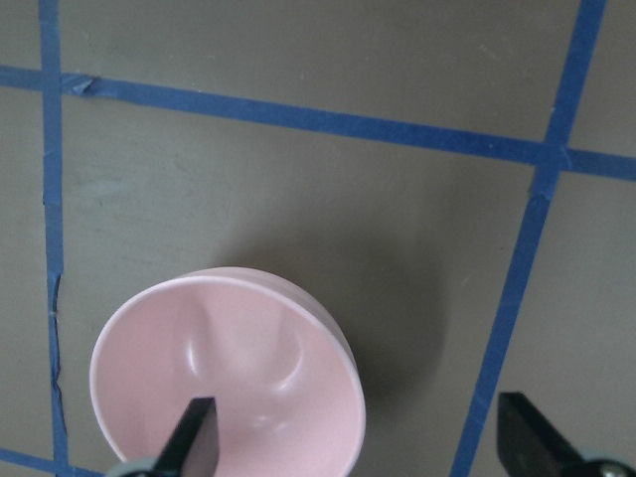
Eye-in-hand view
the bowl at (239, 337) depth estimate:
0.244 m
